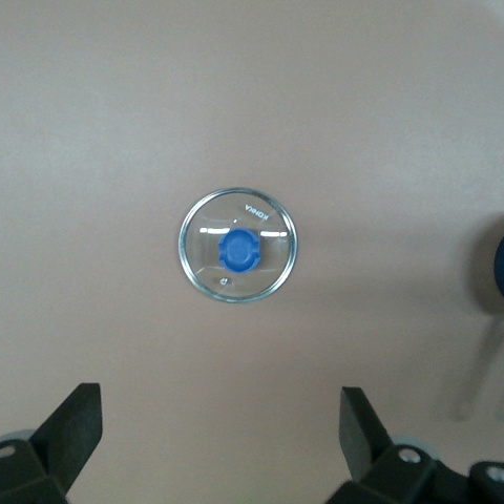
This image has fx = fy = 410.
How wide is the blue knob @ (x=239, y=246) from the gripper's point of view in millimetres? roughly 54 millimetres
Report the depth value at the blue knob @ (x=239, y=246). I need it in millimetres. Estimated at 548 millimetres.
